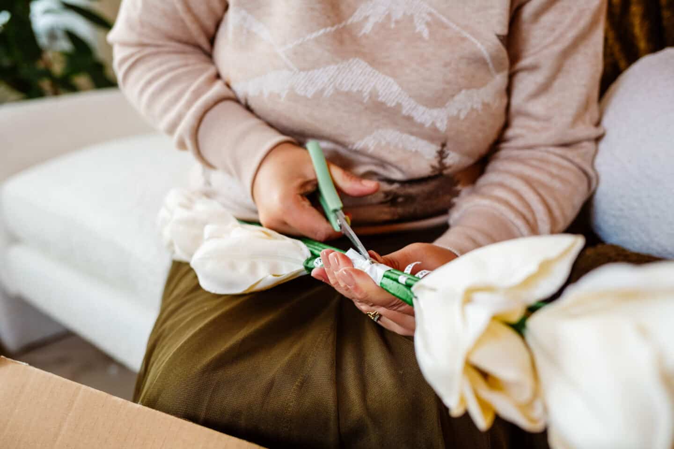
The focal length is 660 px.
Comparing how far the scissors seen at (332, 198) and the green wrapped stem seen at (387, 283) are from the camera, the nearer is the green wrapped stem.
